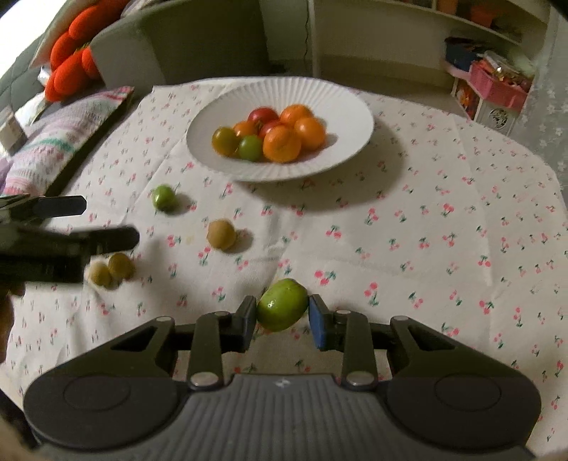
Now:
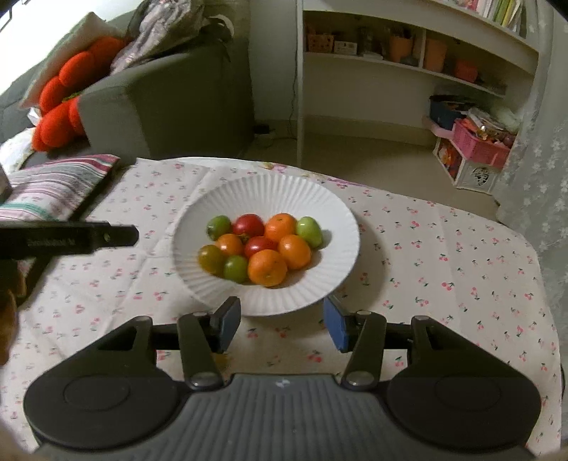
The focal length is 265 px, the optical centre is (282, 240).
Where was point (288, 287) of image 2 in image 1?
[303, 162]
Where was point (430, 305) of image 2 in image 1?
[451, 194]
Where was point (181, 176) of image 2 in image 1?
[196, 95]
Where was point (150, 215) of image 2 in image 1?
[166, 128]
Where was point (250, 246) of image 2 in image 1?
[265, 131]
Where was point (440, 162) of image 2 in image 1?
[457, 103]
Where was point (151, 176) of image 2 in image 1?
[167, 98]
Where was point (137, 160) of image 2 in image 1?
[153, 88]
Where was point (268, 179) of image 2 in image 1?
[283, 81]
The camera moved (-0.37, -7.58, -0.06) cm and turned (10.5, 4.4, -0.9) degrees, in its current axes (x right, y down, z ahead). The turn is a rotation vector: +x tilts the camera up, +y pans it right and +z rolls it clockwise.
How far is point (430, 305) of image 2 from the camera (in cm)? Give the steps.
Same point in image 1: (451, 194)
Lens distortion: too large to triangulate
Depth by eye: about 26.2 cm
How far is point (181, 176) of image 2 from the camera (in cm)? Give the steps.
Same point in image 1: (196, 95)
Lens distortion: too large to triangulate
Depth by eye: about 44.4 cm
